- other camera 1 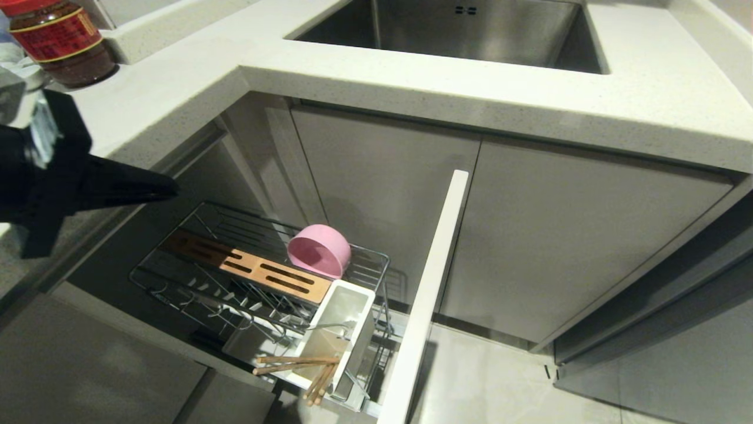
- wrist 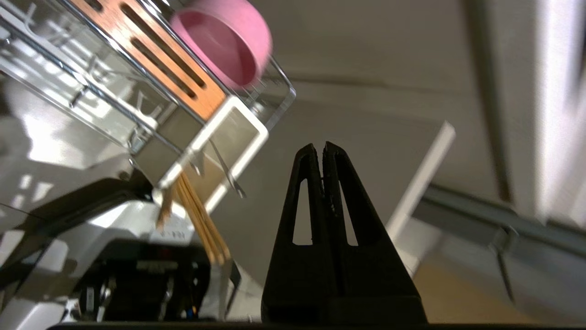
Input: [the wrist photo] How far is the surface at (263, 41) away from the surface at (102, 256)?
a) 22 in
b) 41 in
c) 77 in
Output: a) 22 in
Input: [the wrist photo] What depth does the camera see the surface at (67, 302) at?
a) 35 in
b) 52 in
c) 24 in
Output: c) 24 in
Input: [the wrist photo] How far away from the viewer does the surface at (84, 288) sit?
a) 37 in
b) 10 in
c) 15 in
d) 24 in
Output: d) 24 in
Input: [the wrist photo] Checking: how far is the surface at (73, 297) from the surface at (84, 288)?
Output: 1 in.
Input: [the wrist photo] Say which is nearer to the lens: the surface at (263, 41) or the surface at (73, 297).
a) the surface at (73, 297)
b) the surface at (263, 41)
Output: b) the surface at (263, 41)
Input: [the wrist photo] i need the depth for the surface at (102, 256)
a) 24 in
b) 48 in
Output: a) 24 in
